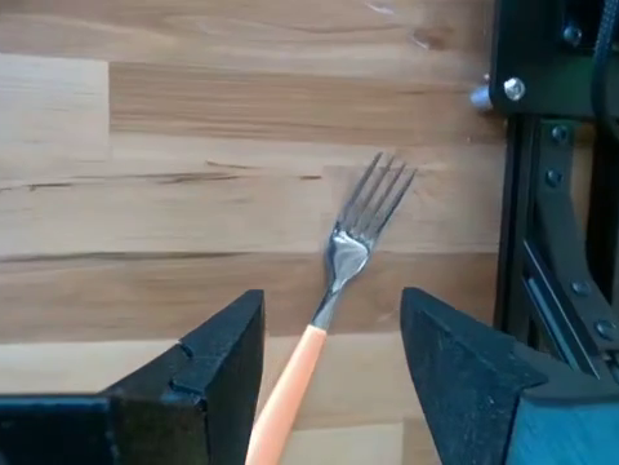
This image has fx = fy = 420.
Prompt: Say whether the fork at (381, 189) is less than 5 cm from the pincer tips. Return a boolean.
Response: False

